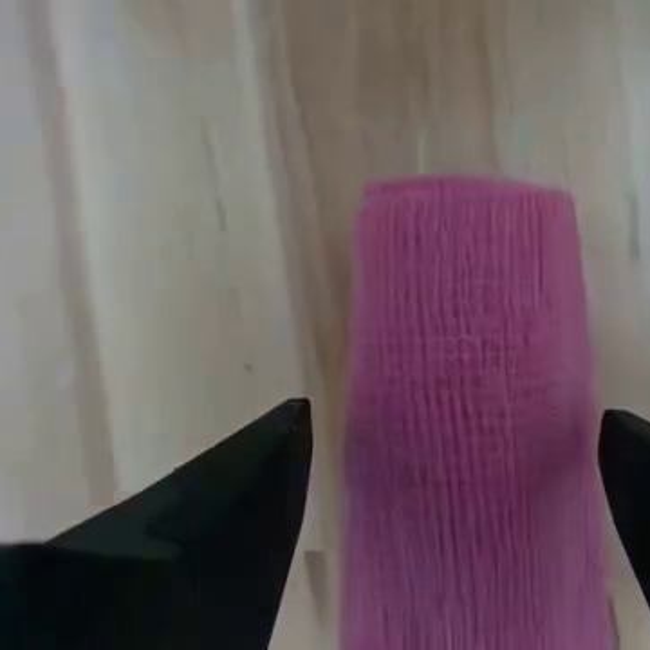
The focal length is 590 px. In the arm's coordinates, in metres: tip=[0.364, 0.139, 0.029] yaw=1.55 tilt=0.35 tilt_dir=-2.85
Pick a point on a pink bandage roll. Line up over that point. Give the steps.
Pink bandage roll: pixel (472, 560)
Going straight down, the gripper lands at: (462, 426)
Error right in the picture ~ 0.002 m
Error up in the picture ~ -0.024 m
Picture right, in the arm's axes = (cos(yaw), sin(yaw)) = (cos(1.55), sin(1.55)) = (0.021, 1.000)
Picture up, in the arm's axes = (-sin(yaw), cos(yaw)) = (-1.000, 0.021)
Move = error right * picture right + error up * picture up = 0.002 * (0.021, 1.000) + (-0.024) * (-1.000, 0.021) = (0.024, 0.001) m
Goal = tip + move = (0.364, 0.139) + (0.024, 0.001) = (0.388, 0.140) m
Distance to move = sqrt(0.024**2 + 0.001**2) = 0.024 m
Lined up before the move (within 0.02 m)? 0.024 >= 0.02, so no
